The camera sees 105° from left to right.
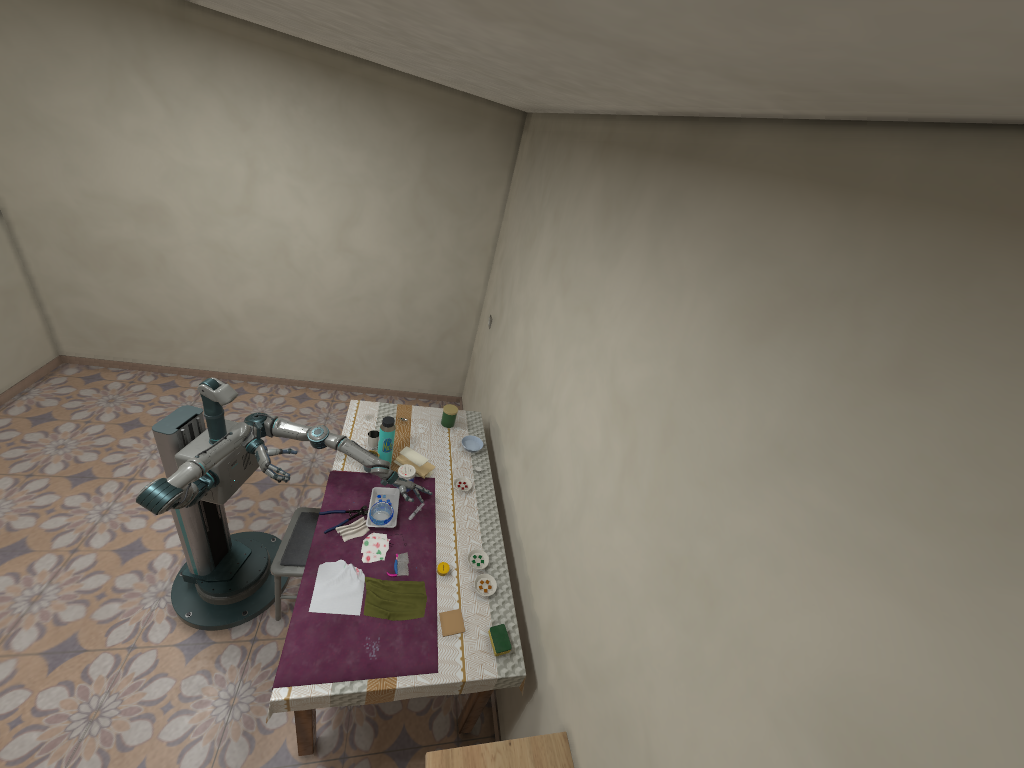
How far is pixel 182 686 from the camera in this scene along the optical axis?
1.758 metres

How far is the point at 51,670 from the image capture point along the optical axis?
5.562ft

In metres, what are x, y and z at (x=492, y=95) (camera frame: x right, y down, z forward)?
(-0.111, -1.644, 2.232)

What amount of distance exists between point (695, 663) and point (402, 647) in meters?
1.067

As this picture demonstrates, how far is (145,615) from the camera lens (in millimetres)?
1935

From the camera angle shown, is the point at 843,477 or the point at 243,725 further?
the point at 243,725

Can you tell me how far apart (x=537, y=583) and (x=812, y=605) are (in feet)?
3.914

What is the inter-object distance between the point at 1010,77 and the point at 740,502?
64.4 cm

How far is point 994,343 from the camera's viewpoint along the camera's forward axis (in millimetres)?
455

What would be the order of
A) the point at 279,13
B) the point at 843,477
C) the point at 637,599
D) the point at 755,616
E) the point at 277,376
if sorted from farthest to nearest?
the point at 277,376
the point at 279,13
the point at 637,599
the point at 755,616
the point at 843,477

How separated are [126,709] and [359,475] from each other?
1.289 metres

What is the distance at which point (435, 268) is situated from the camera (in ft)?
10.607

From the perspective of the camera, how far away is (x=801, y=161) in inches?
28.04

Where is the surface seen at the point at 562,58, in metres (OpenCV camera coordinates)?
(0.106, -0.682, 0.821)

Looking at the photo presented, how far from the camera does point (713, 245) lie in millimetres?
897

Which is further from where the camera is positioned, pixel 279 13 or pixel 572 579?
pixel 279 13

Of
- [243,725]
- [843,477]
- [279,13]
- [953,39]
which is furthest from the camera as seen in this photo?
[243,725]

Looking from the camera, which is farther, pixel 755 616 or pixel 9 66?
pixel 9 66

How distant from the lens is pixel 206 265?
9.611 ft

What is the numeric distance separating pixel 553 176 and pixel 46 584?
3261mm

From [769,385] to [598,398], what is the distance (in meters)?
0.629

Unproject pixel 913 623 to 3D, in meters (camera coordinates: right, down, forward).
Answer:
(0.507, 0.302, 0.494)

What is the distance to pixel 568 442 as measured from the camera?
1.506 m
